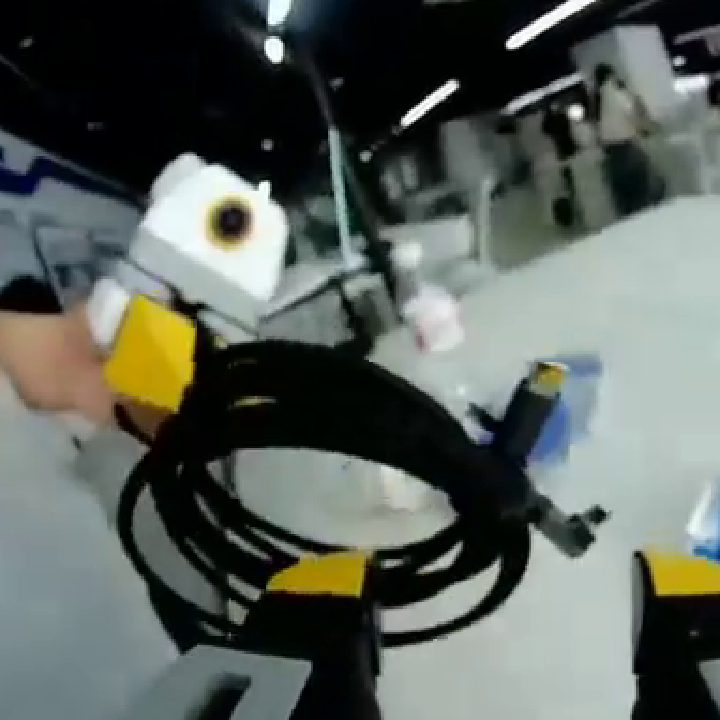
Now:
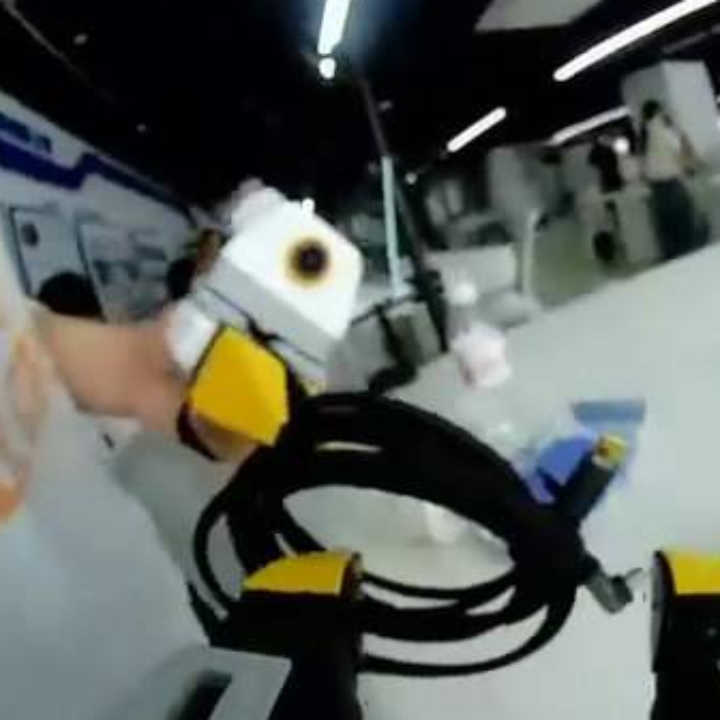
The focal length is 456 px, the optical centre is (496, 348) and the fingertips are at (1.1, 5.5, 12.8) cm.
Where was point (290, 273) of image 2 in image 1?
[210, 236]
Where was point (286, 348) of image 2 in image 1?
[212, 316]
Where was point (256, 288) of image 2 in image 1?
[176, 256]
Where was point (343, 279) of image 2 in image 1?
[267, 239]
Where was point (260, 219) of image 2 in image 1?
[179, 185]
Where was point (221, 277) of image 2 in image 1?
[141, 248]
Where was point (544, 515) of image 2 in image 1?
[483, 457]
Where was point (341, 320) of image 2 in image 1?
[267, 282]
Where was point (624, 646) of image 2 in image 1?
[590, 598]
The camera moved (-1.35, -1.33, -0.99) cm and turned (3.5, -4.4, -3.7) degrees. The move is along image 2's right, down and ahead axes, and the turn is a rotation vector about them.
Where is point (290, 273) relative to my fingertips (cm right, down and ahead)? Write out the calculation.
Same point in image 1: (210, 236)
Lens distortion: too large to triangulate
Depth by eye: about 21.0 cm
Right of the camera: about -10.4 cm
Down from the camera: about -3.8 cm
From the fingertips = (right, down, depth) - fingertips = (-10.4, -3.8, 21.0) - (1.1, 5.5, 12.8) = (-11.5, -9.3, 8.2) cm
Would closing now pinch that exact spot? no
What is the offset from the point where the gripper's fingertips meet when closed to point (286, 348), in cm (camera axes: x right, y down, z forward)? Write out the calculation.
Same point in image 1: (212, 316)
Lens distortion: too large to triangulate
Depth by eye: about 21.6 cm
Right of the camera: about -10.8 cm
Down from the camera: about 0.0 cm
From the fingertips = (right, down, depth) - fingertips = (-10.8, 0.0, 21.6) - (1.1, 5.5, 12.8) = (-11.9, -5.5, 8.8) cm
Would closing now pinch that exact spot? no
